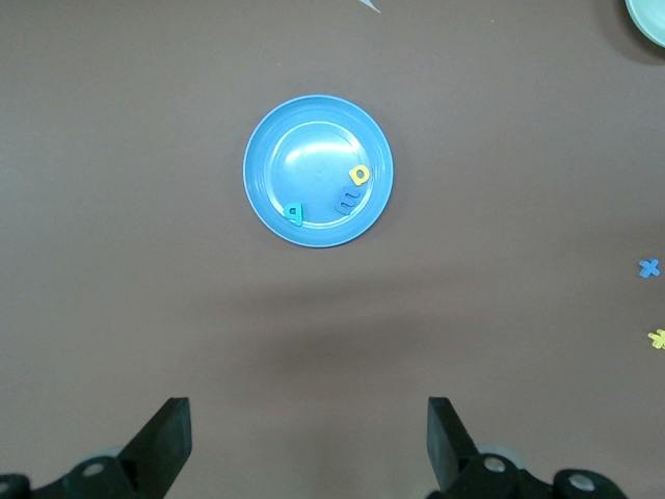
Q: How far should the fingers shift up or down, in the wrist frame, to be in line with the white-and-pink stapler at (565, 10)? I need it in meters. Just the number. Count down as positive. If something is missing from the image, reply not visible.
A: not visible
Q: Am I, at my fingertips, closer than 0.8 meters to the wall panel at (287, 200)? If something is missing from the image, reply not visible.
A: not visible
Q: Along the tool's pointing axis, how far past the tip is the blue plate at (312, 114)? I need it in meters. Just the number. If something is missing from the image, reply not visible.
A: 0.387
